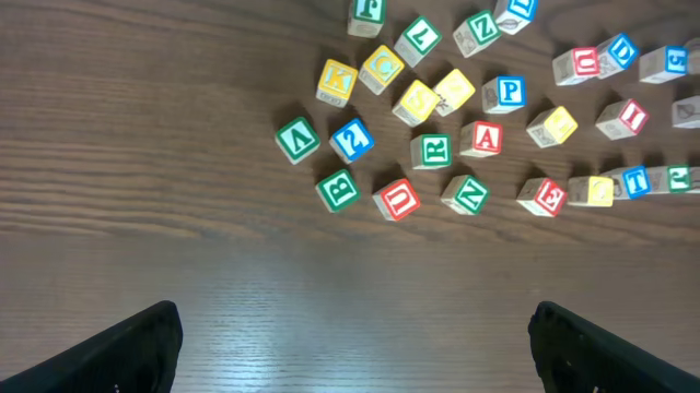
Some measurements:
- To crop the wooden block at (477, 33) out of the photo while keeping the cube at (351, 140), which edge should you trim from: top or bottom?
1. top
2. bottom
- 1. top
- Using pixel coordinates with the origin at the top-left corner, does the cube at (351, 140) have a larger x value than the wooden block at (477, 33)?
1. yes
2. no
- 2. no
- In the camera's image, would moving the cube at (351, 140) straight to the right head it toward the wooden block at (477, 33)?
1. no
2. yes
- 2. yes
